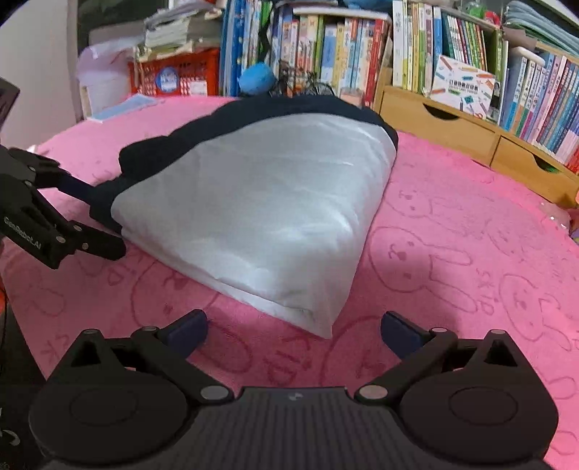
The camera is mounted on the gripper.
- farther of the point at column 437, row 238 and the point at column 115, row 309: point at column 437, row 238
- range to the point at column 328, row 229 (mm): 162
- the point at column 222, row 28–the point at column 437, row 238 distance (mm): 653
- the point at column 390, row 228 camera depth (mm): 237
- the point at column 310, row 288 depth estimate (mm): 131
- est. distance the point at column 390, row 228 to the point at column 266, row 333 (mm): 150
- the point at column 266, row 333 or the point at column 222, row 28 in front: point at column 266, row 333
